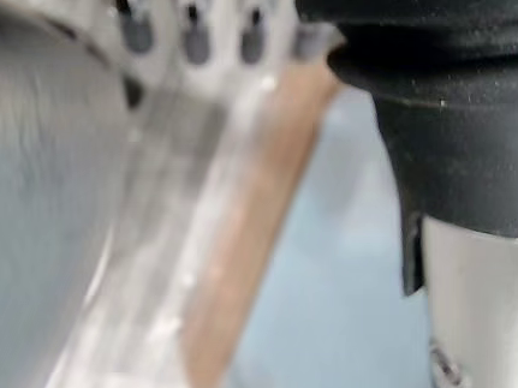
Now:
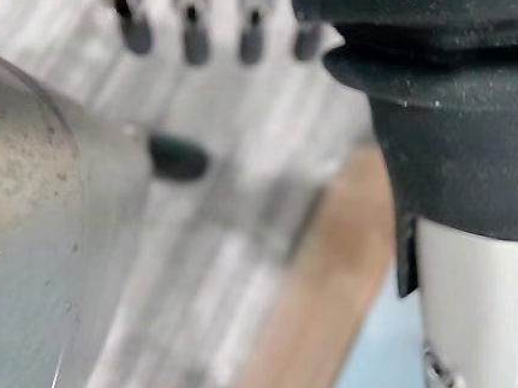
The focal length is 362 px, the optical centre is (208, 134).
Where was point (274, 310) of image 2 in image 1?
[224, 219]
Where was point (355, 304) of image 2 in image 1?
[280, 197]
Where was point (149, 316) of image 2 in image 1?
[108, 240]
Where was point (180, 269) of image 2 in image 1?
[130, 195]
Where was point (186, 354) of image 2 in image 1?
[148, 268]
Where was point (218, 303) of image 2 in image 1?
[170, 220]
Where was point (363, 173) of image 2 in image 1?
[290, 83]
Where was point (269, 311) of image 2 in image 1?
[220, 221]
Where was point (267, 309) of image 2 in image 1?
[217, 219]
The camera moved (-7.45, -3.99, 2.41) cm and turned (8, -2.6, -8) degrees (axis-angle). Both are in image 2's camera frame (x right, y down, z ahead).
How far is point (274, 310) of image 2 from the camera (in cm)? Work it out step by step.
In image 1: (224, 219)
Lens distortion: small
Without the rotation = (224, 219) rotated by (-8, 2.6, 8) degrees = (225, 277)
Disparity in x = 225 - 274 = -49 px
Pixels from centre = 225 - 208 = 17 px
Depth = (focal length × move right - pixels from centre × move ahead) / disparity = (362 × (-7.45) - 17 × 2.41) / (-49) = (-2696.9 - 40.97) / (-49) = -2737.87 / (-49) = 55.9 cm
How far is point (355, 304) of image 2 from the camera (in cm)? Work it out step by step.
In image 1: (280, 197)
Lens distortion: small
Without the rotation = (280, 197) rotated by (-8, 2.6, 8) degrees = (287, 263)
Disparity in x = 287 - 355 = -68 px
Pixels from centre = 287 - 208 = 79 px
Depth = (focal length × move right - pixels from centre × move ahead) / disparity = (362 × (-7.45) - 79 × 2.41) / (-68) = (-2696.9 - 190.39) / (-68) = -2887.29 / (-68) = 42.5 cm
